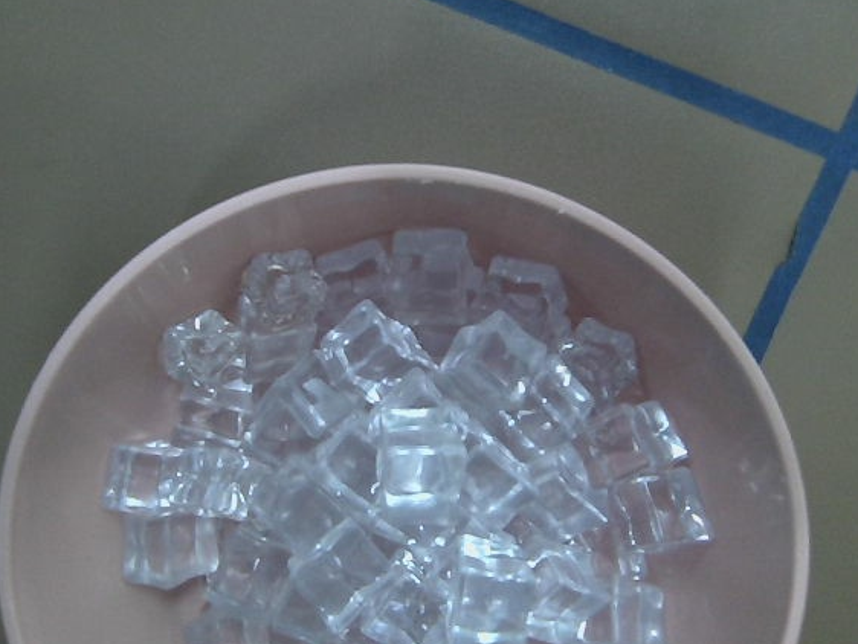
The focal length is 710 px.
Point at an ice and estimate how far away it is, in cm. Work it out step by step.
Position in the image: (168, 551)
Opposite edges: (124, 551), (217, 551)
Size in the image = 217 - 124 = 93 px
Physical size ~ 2.8 cm
Distance from the camera = focal length * physical size / size in the image = 710 * 2.8 / 93 = 21.4 cm
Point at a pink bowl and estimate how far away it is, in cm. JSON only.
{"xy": [84, 629], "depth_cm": 20.2}
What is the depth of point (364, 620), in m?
0.220
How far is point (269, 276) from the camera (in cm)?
21.2
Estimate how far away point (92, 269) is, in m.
0.265
